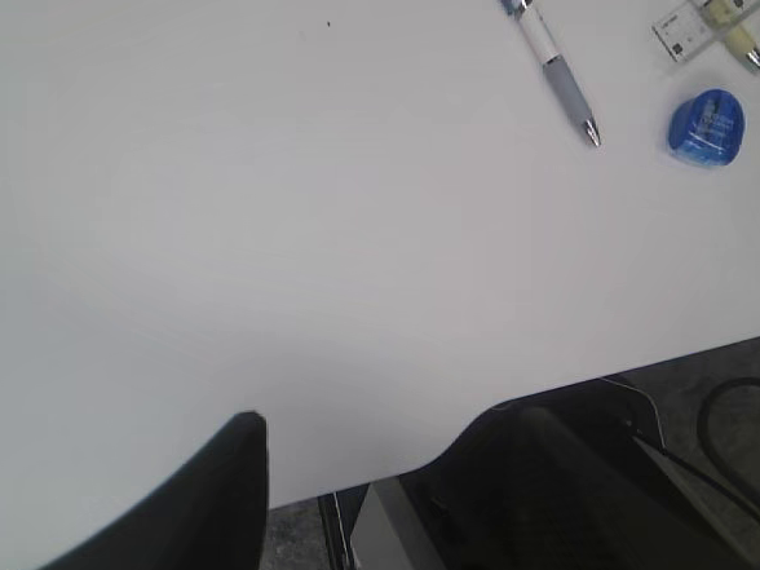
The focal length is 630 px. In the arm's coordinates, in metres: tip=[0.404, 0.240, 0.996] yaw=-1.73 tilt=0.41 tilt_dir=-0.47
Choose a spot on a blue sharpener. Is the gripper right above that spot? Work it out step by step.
Blue sharpener: at (707, 128)
Spot straight below the gripper: (330, 356)
Gap right in the picture ≈ 0.212 m
Gap up in the picture ≈ 0.129 m
Picture right, in the arm's axes = (cos(yaw), sin(yaw)) = (cos(-1.73), sin(-1.73)) = (-0.159, -0.987)
Picture up, in the arm's axes = (-sin(yaw), cos(yaw)) = (0.987, -0.159)
Move = gap right * picture right + gap up * picture up = 0.212 * (-0.159, -0.987) + 0.129 * (0.987, -0.159) = (0.094, -0.230) m
New position = tip + move = (0.404, 0.240) + (0.094, -0.230) = (0.498, 0.010) m
Length of the move = sqrt(0.094^2 + (-0.230)^2) = 0.248 m
Lined up (within 0.02 m)? 0.248 >= 0.02, so no
